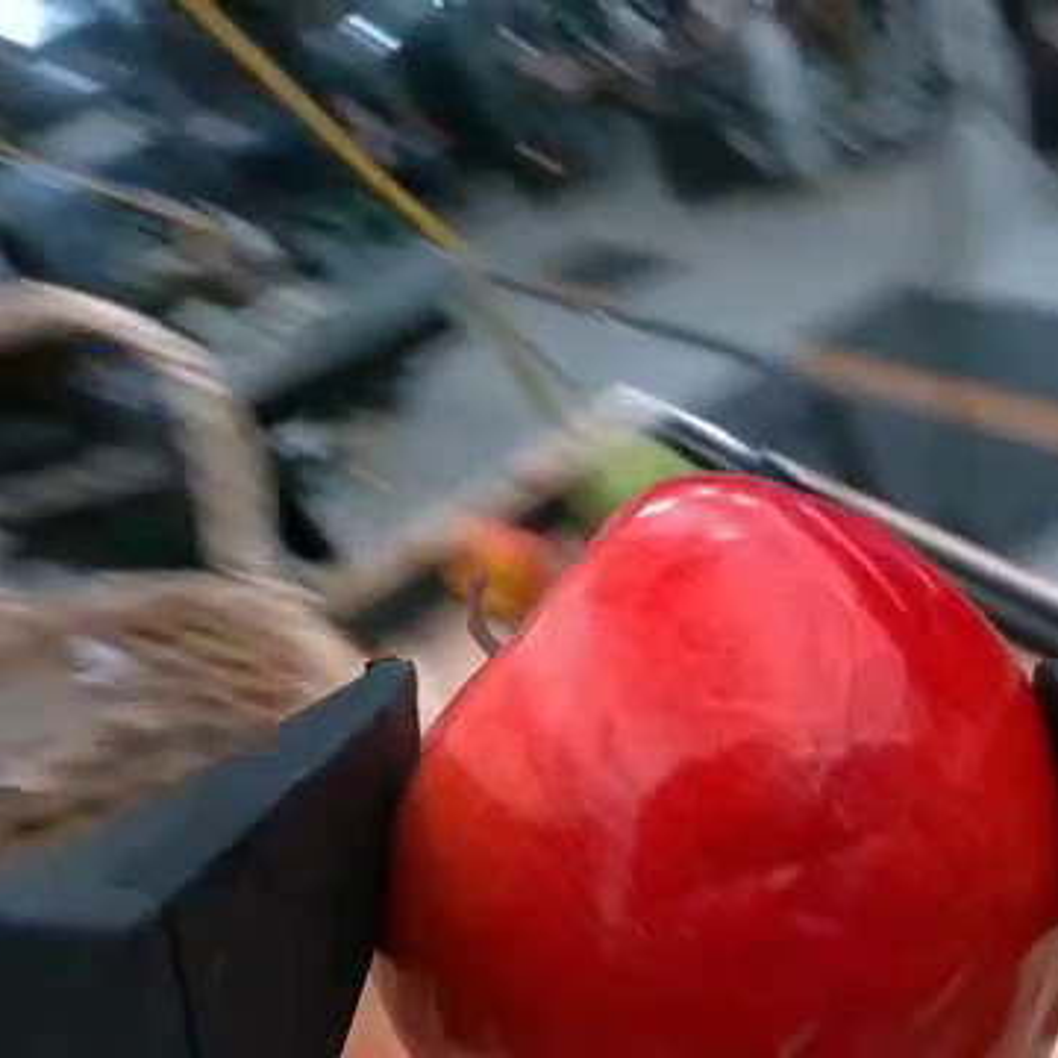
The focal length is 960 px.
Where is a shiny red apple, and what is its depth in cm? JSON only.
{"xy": [730, 768], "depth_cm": 7.9}
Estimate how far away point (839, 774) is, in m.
0.08
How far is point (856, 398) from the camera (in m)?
2.66
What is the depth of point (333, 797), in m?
0.08
